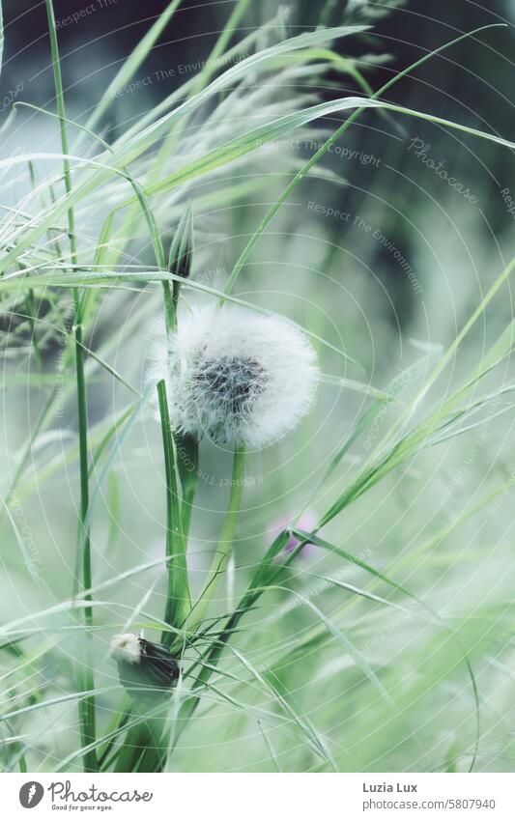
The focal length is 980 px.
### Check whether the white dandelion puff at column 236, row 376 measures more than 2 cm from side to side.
yes

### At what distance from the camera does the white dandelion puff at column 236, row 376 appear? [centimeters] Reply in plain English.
I'd estimate 27.1 cm.

